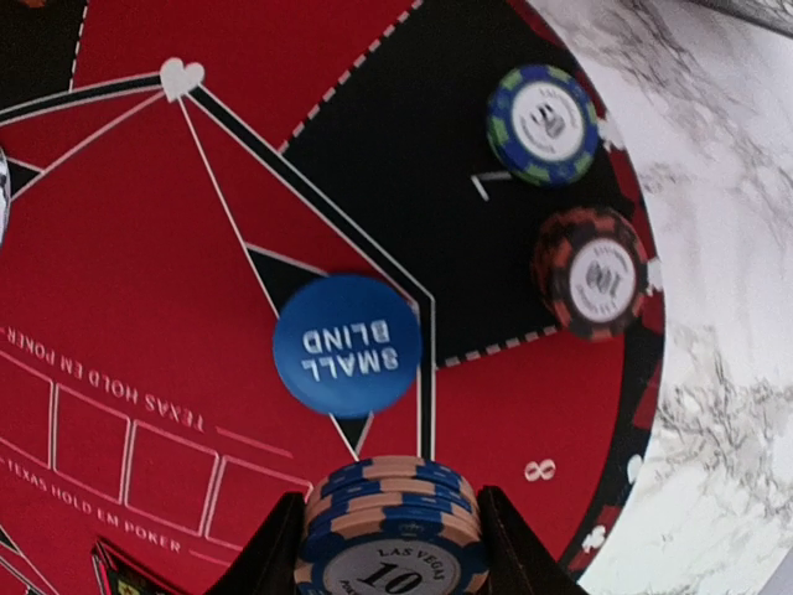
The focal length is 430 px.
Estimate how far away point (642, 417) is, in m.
0.162
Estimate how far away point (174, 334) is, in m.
0.134
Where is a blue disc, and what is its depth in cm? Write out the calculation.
Location: (348, 334)
Endpoints: (274, 346), (421, 346)
Size in pixels = 421 - 274 = 147 px
Real size ≈ 4.8 cm
Distance from the camera = focal length · real size / size in pixels = 430 · 4.8 / 147 = 14.0 cm
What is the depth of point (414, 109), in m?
0.130
